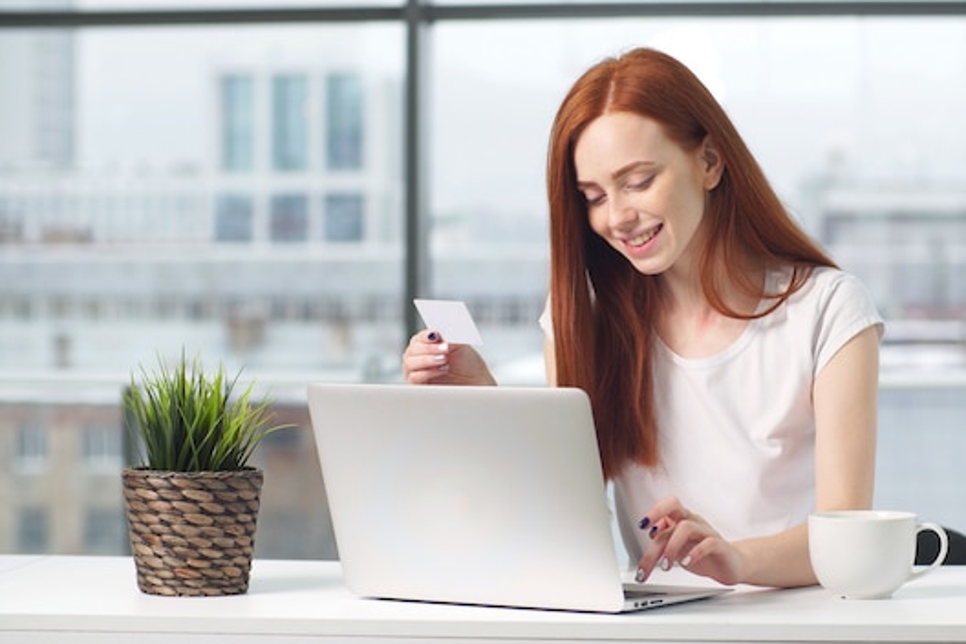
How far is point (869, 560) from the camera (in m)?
2.562
